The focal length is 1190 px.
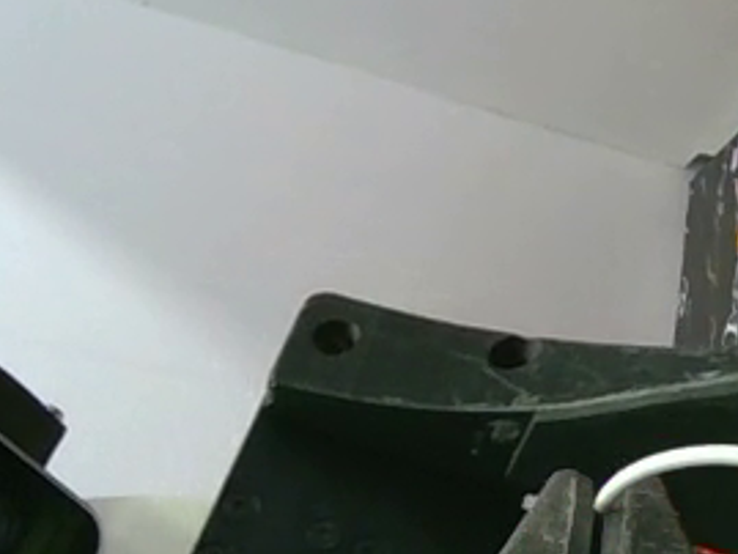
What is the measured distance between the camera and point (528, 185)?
1064mm

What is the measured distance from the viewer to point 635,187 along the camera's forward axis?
42.58 inches

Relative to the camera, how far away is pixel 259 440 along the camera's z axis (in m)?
0.211

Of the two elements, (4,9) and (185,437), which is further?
(4,9)

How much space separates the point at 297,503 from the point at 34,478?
0.042m

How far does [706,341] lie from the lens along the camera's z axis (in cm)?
91.8

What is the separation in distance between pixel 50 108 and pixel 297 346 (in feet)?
2.756

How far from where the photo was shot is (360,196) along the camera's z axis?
1.031 metres

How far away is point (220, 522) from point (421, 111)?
0.885 metres

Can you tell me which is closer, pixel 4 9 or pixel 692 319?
pixel 692 319

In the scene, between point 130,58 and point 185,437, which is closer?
point 185,437

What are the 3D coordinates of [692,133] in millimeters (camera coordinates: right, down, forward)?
(285, -129, 1033)

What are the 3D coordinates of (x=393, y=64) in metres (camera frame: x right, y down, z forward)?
(0.026, -0.181, 1.059)

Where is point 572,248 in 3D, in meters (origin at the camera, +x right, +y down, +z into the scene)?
(0.180, -0.026, 1.049)

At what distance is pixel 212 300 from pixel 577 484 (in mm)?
854

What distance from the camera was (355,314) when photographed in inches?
8.48

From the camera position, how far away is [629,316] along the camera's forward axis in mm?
1035

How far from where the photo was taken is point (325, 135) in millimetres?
1043

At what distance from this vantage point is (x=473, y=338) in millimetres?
206

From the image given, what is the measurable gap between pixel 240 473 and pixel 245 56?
0.878m

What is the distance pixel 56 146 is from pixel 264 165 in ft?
0.502
